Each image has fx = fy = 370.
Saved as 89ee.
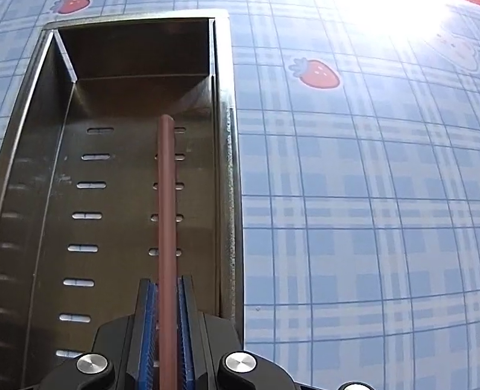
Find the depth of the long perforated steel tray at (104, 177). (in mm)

Maybe 168 millimetres.

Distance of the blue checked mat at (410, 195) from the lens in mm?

It's 181 millimetres away.

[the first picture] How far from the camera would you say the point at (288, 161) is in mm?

It's roughly 182 millimetres from the lens.

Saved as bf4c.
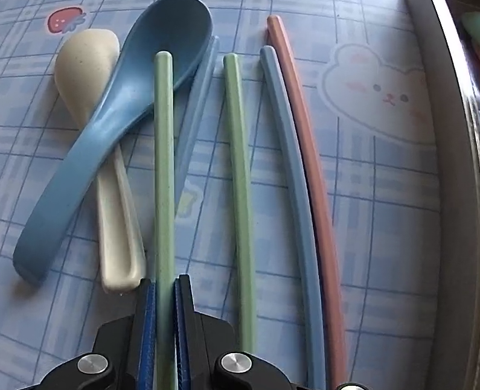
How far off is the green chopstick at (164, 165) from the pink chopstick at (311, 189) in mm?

Looks like 55 millimetres.

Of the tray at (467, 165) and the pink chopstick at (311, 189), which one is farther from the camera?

The more distant is the pink chopstick.

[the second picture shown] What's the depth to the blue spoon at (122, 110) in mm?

The blue spoon at (122, 110) sits about 144 millimetres away.

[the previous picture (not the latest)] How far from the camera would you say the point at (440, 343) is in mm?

About 149 millimetres.

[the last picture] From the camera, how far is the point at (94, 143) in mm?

Close to 134 millimetres.

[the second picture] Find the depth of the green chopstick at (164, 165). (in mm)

Roughly 123 millimetres from the viewpoint.

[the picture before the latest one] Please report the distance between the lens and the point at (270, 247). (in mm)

Maybe 162 millimetres.

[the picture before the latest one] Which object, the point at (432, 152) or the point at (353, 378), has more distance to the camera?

The point at (432, 152) is further away.

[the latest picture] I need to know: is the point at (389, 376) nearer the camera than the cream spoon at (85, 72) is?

Yes.

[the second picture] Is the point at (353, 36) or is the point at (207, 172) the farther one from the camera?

Looks like the point at (353, 36).

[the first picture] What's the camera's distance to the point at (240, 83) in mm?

Somewhere near 201 millimetres.

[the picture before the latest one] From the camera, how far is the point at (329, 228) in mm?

169 millimetres or so.

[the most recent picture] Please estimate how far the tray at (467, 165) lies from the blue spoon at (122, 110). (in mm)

Roughly 133 millimetres.

